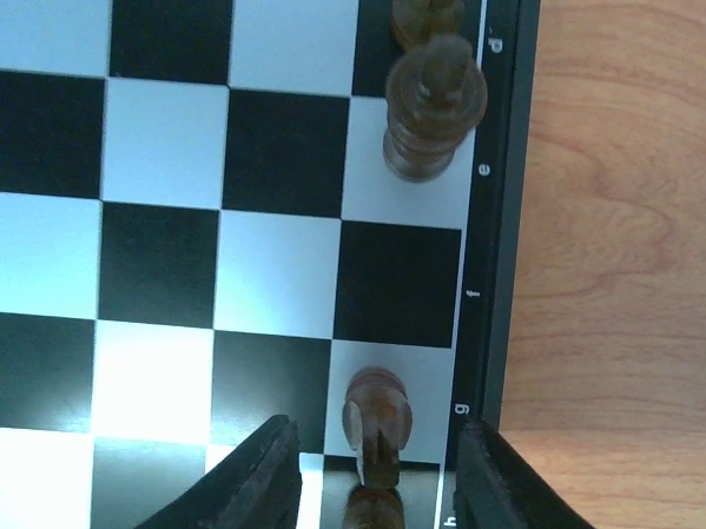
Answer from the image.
Tell me how the hand must move, in its own frame, to be at the chessboard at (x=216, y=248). Reply in plain English.
Answer:
4.4 cm left, 2.7 cm up and 4.1 cm forward, gripper frame.
